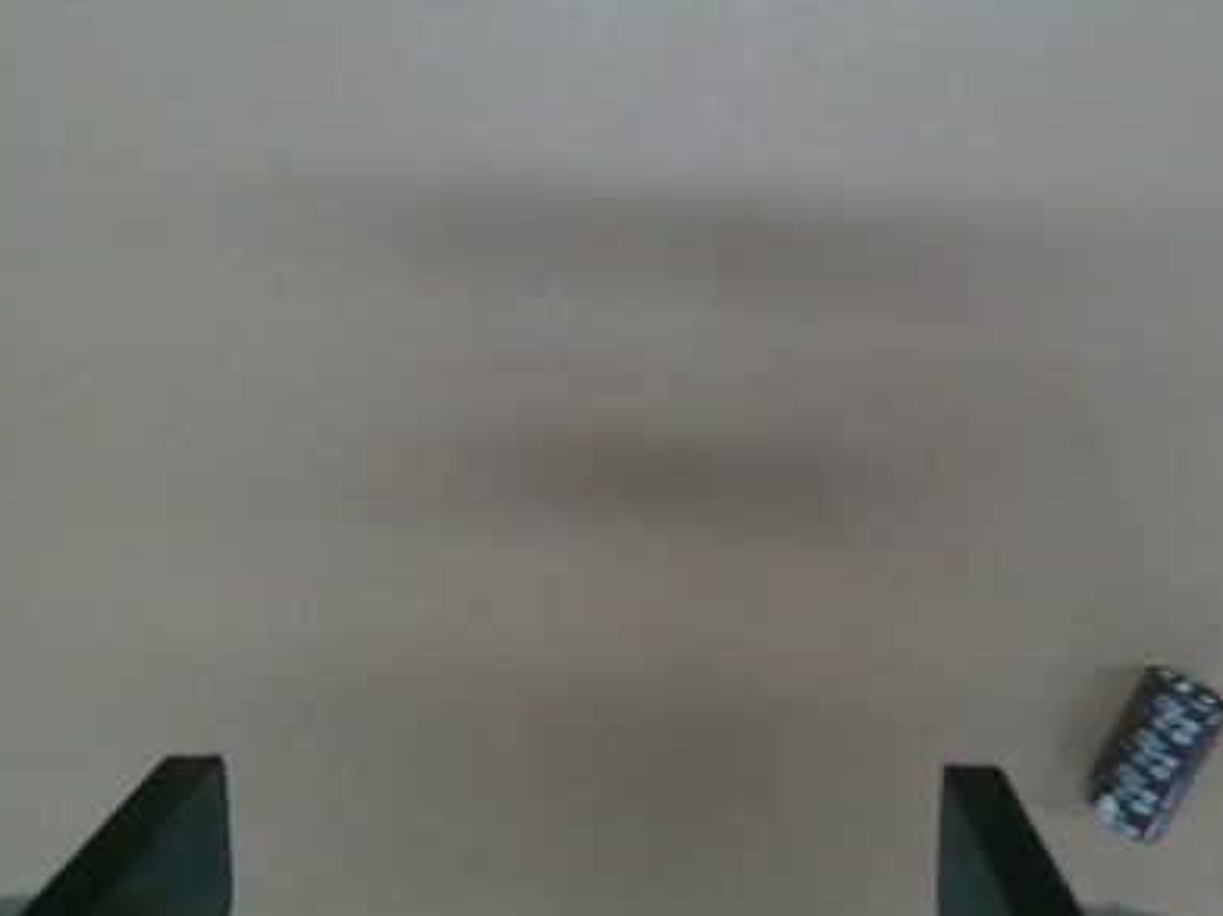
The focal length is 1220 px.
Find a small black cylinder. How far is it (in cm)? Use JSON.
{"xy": [1161, 751], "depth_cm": 45.6}
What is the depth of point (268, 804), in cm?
50.0
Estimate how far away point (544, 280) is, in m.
0.444
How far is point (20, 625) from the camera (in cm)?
48.3
